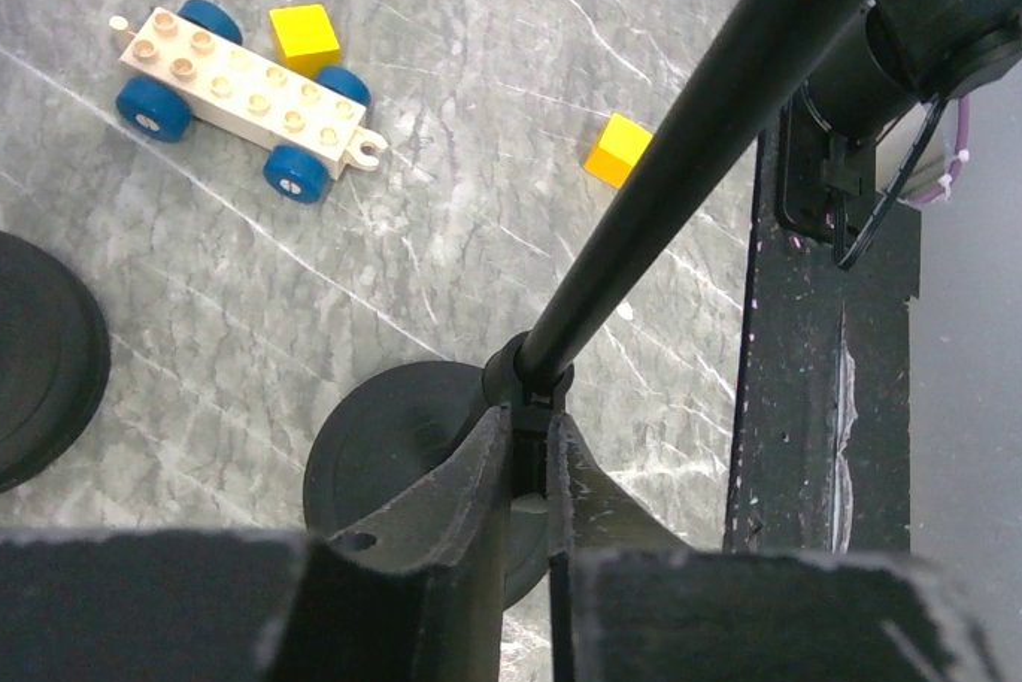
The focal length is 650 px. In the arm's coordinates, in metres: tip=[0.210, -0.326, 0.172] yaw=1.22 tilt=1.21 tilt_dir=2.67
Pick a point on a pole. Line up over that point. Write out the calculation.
Pole: pixel (787, 20)
Going straight down, the gripper lands at: (442, 484)
Error right in the image ≈ -0.001 m
Error up in the image ≈ 0.025 m
Image right, in the arm's axes = (cos(yaw), sin(yaw)) = (cos(1.22), sin(1.22)) = (0.344, 0.939)
Image up, in the arm's axes = (-sin(yaw), cos(yaw)) = (-0.939, 0.344)
Move = error right * image right + error up * image up = -0.001 * (0.344, 0.939) + 0.025 * (-0.939, 0.344) = (-0.024, 0.008) m
New position = tip + move = (0.210, -0.326) + (-0.024, 0.008) = (0.186, -0.318) m
Distance to move = sqrt((-0.024)^2 + 0.008^2) = 0.025 m
Lined up before the move (within 0.02 m)? 0.025 >= 0.02, so no
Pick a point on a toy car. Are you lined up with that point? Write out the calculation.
Toy car: pixel (203, 79)
Going straight down, the gripper lands at: (442, 484)
Error right in the image ≈ -0.119 m
Error up in the image ≈ 0.164 m
Image right, in the arm's axes = (cos(yaw), sin(yaw)) = (cos(1.22), sin(1.22)) = (0.344, 0.939)
Image up, in the arm's axes = (-sin(yaw), cos(yaw)) = (-0.939, 0.344)
Move = error right * image right + error up * image up = -0.119 * (0.344, 0.939) + 0.164 * (-0.939, 0.344) = (-0.195, -0.055) m
New position = tip + move = (0.210, -0.326) + (-0.195, -0.055) = (0.015, -0.381) m
Distance to move = sqrt((-0.195)^2 + (-0.055)^2) = 0.203 m
Lined up (within 0.02 m)? 0.203 >= 0.02, so no
